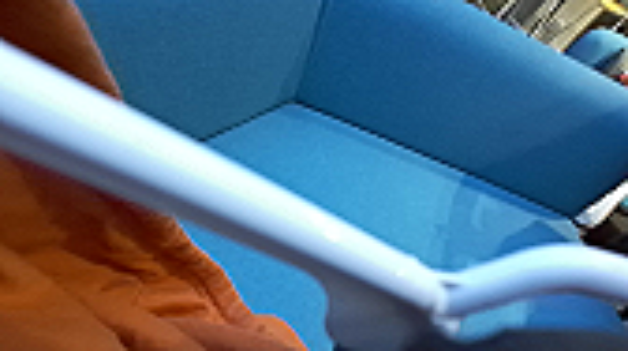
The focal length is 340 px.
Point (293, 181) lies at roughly 646 mm from the camera.
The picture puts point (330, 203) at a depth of 644 mm.
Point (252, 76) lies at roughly 642 mm from the camera.
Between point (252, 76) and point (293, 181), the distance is 216 mm.
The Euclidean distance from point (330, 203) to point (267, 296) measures 230 mm.
